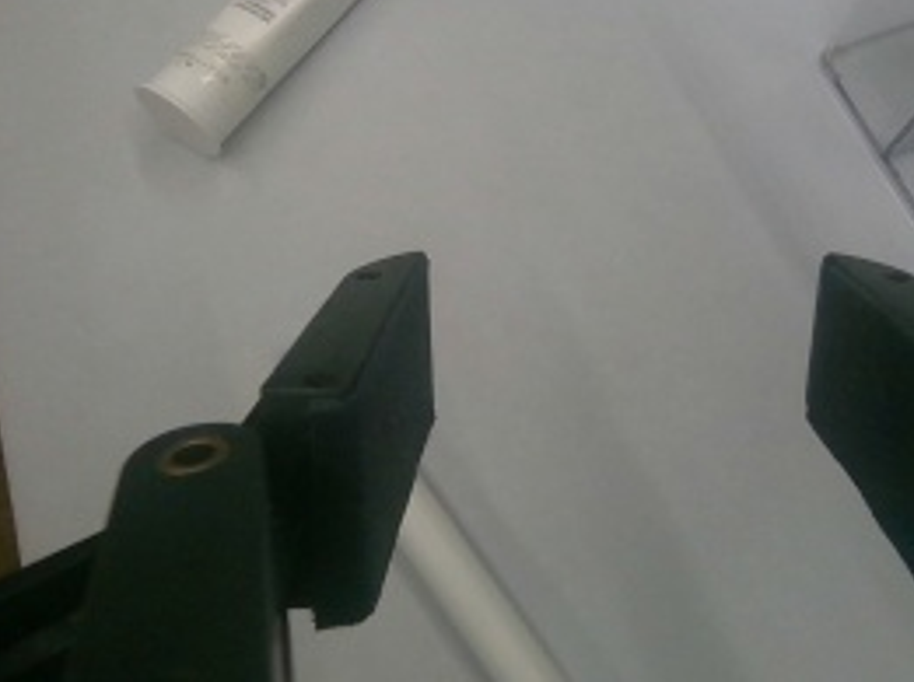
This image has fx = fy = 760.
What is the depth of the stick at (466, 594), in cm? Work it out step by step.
Physical span ≈ 1.4 cm
Edges: (443, 611), (492, 577)
Span in the image = √((492 − 443)² + (611 − 577)²) = 60 px
Depth = focal length × physical span ÷ span in the image = 760 × 1.4 ÷ 60 = 17.7 cm
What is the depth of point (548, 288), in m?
0.214
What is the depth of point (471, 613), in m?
0.176
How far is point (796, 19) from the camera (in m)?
0.255
